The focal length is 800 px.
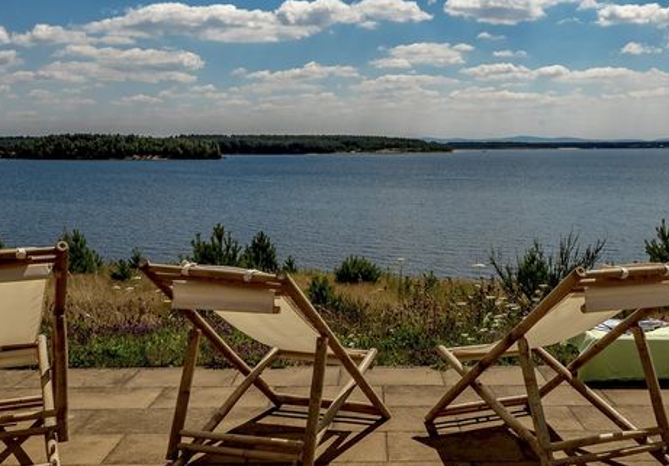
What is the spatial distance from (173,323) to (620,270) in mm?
5232

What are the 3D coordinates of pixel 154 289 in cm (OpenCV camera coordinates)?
(-288, 91, 1273)

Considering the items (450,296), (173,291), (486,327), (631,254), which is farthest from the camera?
(631,254)

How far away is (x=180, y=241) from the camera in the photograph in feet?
110

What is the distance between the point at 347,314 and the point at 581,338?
10.6 feet

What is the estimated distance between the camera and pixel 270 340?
14.7 ft

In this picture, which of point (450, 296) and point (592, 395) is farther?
point (450, 296)

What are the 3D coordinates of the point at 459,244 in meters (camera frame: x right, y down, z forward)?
(4.85, 0.46, 31.52)

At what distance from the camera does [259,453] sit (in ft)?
12.7

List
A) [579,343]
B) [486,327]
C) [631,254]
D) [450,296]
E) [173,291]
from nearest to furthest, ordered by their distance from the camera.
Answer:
1. [173,291]
2. [579,343]
3. [486,327]
4. [450,296]
5. [631,254]

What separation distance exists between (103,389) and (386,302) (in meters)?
5.42

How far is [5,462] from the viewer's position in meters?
4.04

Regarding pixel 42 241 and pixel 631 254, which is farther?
pixel 42 241

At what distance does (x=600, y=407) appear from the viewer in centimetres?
426

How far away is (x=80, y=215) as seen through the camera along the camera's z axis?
156 ft

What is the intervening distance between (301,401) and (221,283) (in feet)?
5.29

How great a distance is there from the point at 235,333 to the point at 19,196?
2530 inches

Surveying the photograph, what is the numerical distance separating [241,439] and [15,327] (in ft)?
4.93

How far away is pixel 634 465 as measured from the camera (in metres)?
4.00

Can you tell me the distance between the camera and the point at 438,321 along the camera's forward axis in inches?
306

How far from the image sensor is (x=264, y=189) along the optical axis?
7478 centimetres

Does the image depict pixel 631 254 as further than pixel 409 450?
Yes

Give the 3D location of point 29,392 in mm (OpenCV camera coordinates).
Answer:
(-2076, 1087, 5366)
